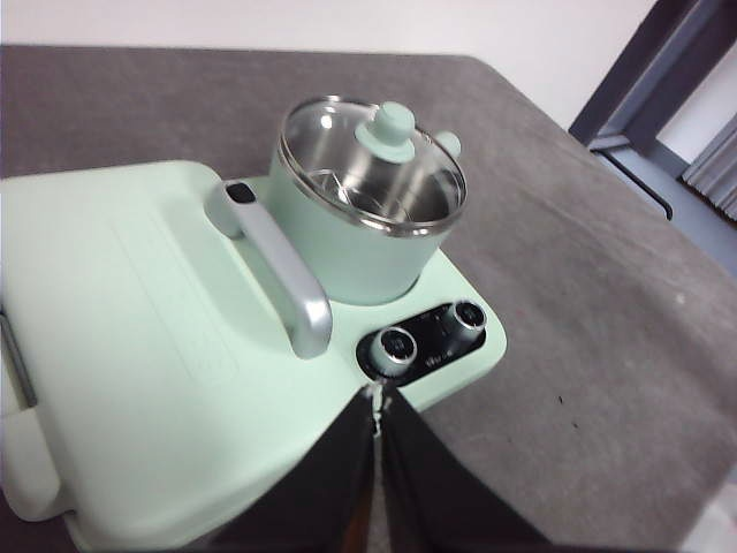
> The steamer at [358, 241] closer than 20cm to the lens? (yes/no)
No
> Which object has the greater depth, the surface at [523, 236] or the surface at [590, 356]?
I think the surface at [523, 236].
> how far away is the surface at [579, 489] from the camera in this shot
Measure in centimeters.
Around 45.4cm.
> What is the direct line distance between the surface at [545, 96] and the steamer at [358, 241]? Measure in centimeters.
Best guess: 113.4cm.
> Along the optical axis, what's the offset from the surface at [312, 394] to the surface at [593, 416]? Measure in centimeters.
Something like 19.8cm.
